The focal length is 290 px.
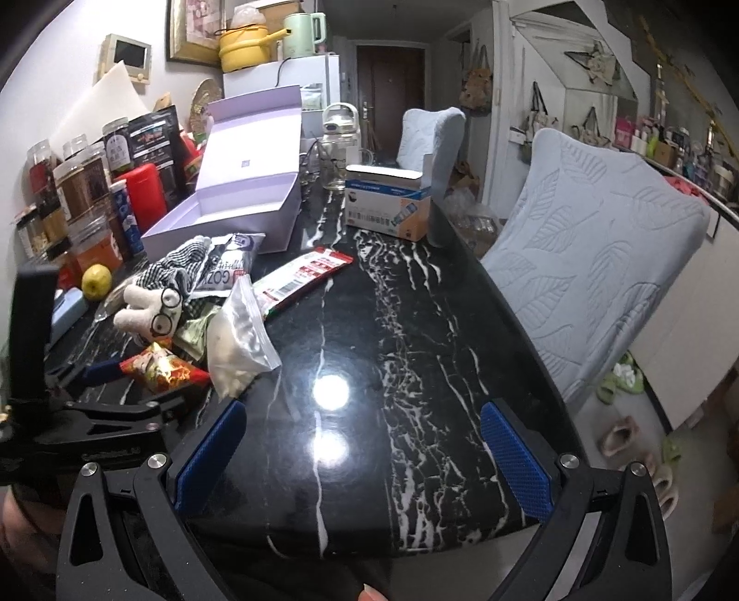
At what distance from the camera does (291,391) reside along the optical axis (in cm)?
19.5

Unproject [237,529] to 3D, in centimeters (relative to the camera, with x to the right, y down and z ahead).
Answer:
(-7.2, 12.2, 11.7)

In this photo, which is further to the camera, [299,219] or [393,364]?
[299,219]

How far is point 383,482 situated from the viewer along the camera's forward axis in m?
0.144

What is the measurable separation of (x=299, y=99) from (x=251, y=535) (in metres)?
0.737

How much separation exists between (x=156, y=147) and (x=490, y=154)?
80.14 inches

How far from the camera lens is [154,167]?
15.05 inches

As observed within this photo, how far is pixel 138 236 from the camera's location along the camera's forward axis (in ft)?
1.276

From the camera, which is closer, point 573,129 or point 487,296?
point 487,296

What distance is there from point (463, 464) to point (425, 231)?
1.011 ft

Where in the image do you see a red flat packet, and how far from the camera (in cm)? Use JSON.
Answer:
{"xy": [305, 272], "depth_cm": 29.5}

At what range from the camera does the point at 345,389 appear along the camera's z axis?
0.197 metres

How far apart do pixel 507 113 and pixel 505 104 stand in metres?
0.068

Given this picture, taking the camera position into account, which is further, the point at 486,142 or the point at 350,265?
the point at 486,142

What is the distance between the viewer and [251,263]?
283 mm

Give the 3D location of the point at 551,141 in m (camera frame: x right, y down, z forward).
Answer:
(0.403, -0.373, 0.425)

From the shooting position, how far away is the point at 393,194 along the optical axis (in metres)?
0.344

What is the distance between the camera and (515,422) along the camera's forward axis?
0.085 metres
